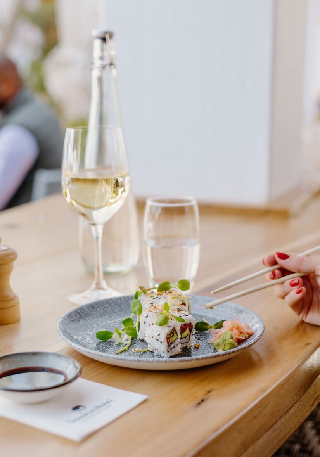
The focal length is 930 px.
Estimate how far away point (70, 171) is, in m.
1.10
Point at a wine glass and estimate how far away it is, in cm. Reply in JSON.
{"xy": [95, 189], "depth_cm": 110.3}
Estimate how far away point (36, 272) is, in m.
1.29
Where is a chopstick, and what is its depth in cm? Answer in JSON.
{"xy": [254, 289], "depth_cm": 100.1}
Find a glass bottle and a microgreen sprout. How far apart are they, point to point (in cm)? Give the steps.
Glass bottle: at (109, 115), depth ≈ 127.9 cm
Microgreen sprout: at (166, 287), depth ≈ 99.2 cm
Difference across the image ≈ 23.0 cm
Depth difference = 127.9 - 99.2 = 28.7 cm
Straight-line distance = √(difference across the image² + depth difference²) = √(23.0² + 28.7²) = 36.8 cm
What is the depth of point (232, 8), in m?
1.73
